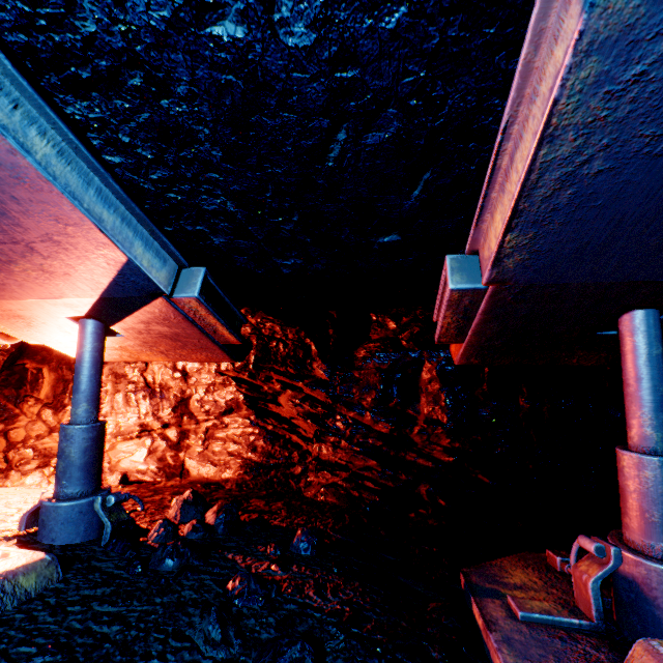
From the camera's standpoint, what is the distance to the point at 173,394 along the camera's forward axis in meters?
4.60

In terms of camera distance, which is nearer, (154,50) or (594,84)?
(594,84)

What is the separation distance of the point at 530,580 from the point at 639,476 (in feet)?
3.21

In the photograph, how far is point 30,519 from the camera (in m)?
2.22

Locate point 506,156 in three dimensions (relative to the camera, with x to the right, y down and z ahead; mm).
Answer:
(637, -637, 1210)

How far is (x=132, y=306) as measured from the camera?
2.04 metres

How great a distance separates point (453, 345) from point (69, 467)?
2.79 metres

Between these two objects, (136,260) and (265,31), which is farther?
(136,260)

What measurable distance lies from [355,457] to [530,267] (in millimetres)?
3028

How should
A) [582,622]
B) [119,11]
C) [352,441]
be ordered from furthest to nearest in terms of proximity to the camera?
[352,441], [582,622], [119,11]

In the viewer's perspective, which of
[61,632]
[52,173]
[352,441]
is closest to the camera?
[52,173]

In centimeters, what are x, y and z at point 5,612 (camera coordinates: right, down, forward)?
(-138, 119, 141)

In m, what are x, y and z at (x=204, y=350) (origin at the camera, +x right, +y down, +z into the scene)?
(-1.01, 0.15, 2.64)

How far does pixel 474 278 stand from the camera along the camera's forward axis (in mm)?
1650

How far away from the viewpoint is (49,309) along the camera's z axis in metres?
2.17

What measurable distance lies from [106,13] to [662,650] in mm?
2828

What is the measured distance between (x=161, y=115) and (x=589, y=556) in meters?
2.88

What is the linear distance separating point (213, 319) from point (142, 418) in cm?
329

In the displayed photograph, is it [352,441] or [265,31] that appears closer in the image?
[265,31]

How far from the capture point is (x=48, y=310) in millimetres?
2186

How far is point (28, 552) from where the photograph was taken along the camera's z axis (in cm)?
172

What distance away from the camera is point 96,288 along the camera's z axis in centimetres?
189

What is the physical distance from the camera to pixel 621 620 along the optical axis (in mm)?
1600
